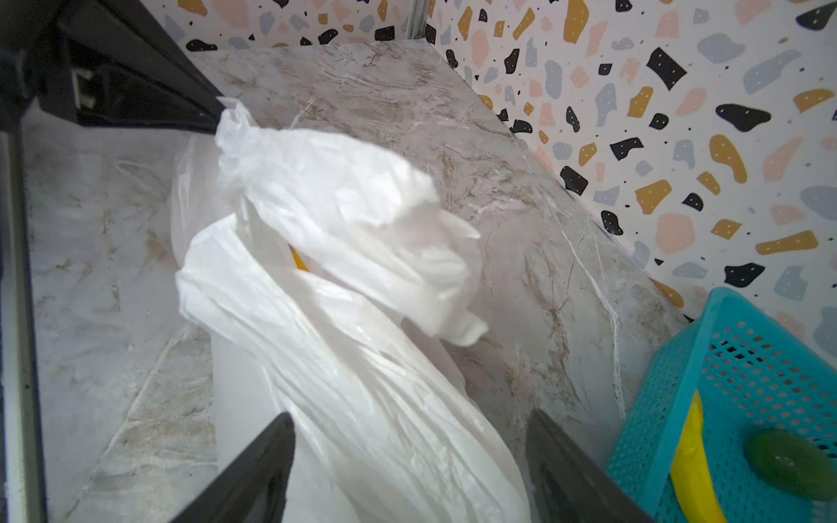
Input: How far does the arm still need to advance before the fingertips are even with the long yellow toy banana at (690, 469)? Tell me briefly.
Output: Approx. 11.4cm.
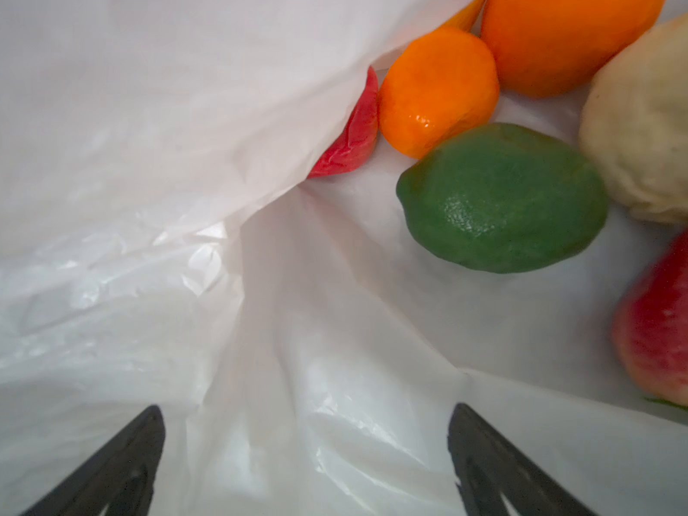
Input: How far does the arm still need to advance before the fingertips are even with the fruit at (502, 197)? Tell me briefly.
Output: Approx. 5.2cm.
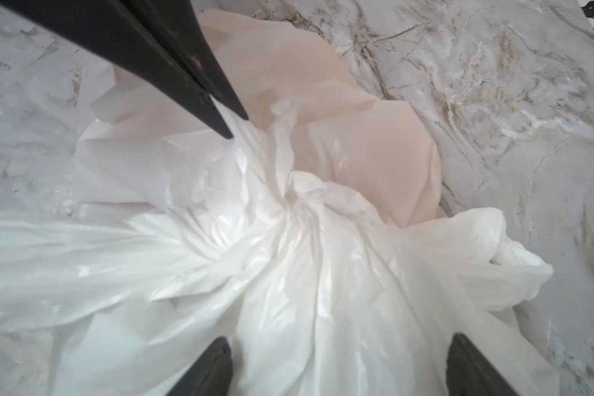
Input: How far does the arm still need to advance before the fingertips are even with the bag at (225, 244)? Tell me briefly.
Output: Approx. 4.1cm.
